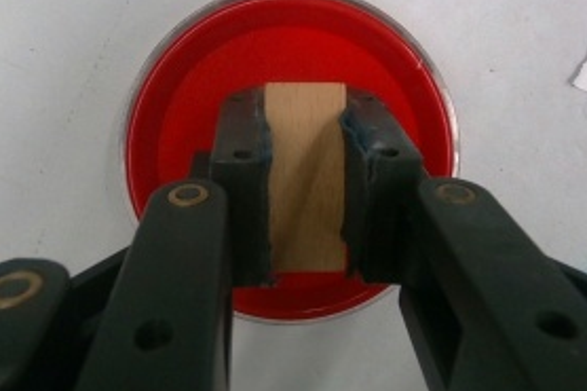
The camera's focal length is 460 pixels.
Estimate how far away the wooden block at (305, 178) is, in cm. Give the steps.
Physical size ≈ 3.8 cm
Edge pixels: (305, 83), (305, 269)
Apparent size = 269 − 83 = 186 px
Distance from the camera = focal length × physical size / apparent size = 460 × 3.8 / 186 = 9.4 cm
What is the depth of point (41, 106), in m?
0.12
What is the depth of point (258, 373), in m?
0.13
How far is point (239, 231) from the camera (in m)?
0.08
